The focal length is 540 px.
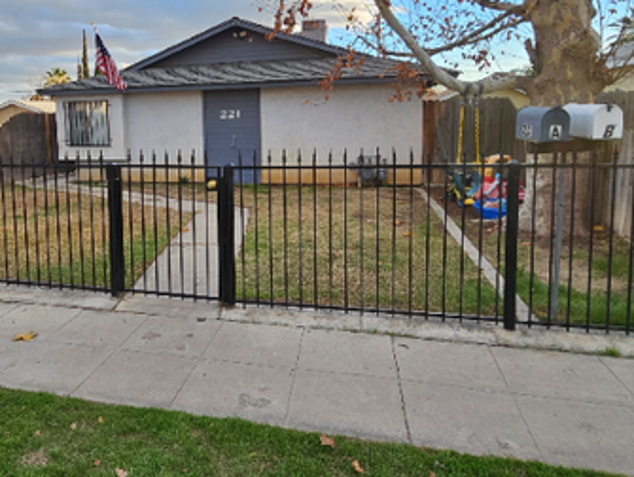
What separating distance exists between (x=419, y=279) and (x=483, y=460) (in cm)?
357

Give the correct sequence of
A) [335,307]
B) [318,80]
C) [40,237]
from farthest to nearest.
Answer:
[318,80]
[40,237]
[335,307]

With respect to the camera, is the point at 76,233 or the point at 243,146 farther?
the point at 243,146

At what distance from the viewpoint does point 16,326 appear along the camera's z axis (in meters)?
4.77

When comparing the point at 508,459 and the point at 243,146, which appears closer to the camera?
the point at 508,459

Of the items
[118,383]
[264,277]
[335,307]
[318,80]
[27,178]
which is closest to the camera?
[118,383]

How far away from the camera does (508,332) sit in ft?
17.1

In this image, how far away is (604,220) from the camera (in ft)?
30.3

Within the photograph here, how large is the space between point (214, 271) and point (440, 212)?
6119 millimetres

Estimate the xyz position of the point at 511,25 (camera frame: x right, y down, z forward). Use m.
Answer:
(2.93, -3.32, 8.64)

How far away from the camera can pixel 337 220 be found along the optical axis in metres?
9.97

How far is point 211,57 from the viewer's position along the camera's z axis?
15.6 meters

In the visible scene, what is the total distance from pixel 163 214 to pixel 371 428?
7530mm

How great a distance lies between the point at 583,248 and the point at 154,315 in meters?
6.01

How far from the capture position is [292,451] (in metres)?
3.26

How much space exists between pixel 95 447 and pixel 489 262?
228 inches

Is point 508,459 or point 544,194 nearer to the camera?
point 508,459

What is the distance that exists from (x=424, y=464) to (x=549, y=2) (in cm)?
695

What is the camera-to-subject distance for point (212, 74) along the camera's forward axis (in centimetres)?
1452

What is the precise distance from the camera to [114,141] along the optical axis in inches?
591

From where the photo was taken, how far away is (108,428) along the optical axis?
10.9 feet

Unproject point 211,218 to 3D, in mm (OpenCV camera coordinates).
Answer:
(-2072, -399, 10208)

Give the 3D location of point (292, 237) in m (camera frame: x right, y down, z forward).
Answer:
(-0.43, -0.05, 8.49)
